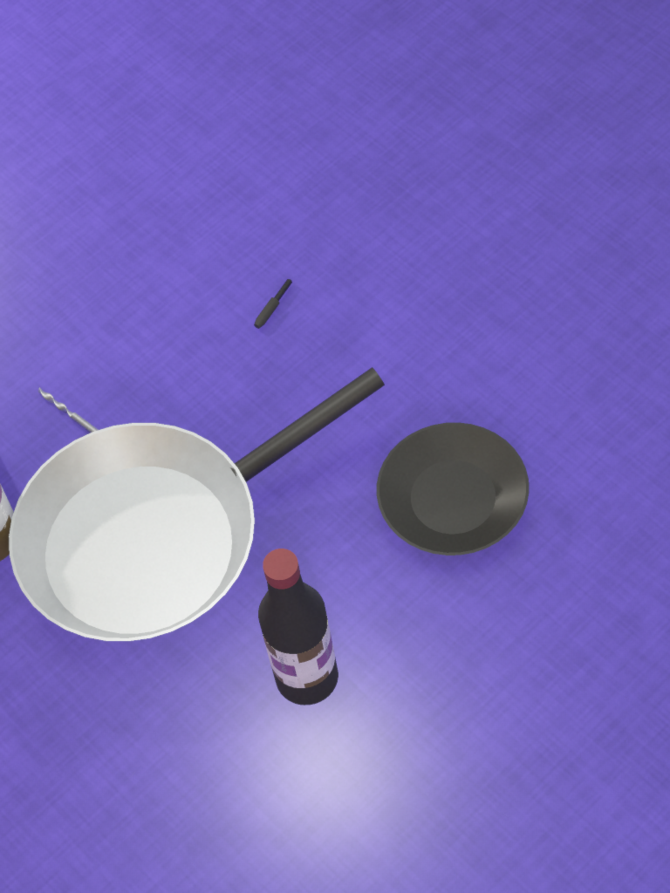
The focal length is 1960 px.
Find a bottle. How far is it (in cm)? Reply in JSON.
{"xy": [296, 632], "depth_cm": 170.8}
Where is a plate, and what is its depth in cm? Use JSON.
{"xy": [453, 488], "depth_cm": 193.4}
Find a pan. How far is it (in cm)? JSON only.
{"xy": [146, 522], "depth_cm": 194.4}
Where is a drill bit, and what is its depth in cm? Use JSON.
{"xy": [71, 414], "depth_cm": 201.4}
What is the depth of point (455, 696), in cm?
182.6
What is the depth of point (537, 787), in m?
1.77
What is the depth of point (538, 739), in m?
1.80
